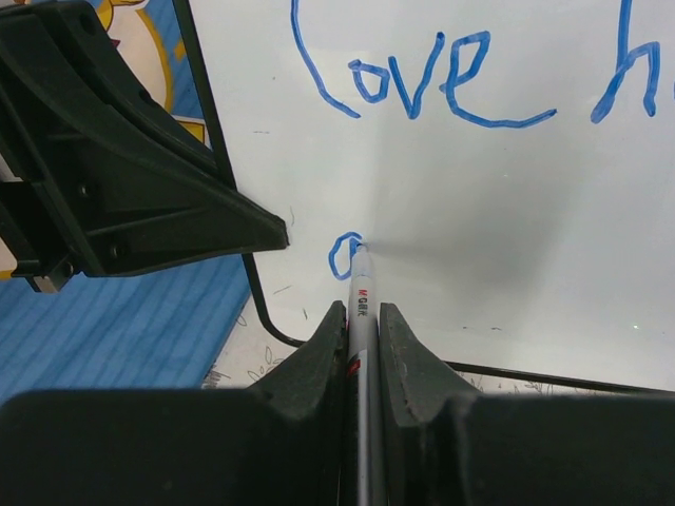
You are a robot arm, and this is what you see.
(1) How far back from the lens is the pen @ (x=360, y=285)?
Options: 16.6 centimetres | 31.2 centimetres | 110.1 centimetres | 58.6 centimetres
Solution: 16.6 centimetres
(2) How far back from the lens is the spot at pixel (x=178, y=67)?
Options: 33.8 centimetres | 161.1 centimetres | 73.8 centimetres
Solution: 33.8 centimetres
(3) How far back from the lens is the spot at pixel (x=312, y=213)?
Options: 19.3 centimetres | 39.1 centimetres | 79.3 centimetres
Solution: 19.3 centimetres
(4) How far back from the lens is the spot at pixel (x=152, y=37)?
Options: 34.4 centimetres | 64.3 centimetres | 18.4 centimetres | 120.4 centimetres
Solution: 34.4 centimetres
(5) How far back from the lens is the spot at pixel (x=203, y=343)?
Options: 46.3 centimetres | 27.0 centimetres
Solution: 27.0 centimetres
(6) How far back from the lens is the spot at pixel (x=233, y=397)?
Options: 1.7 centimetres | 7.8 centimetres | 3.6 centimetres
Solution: 3.6 centimetres
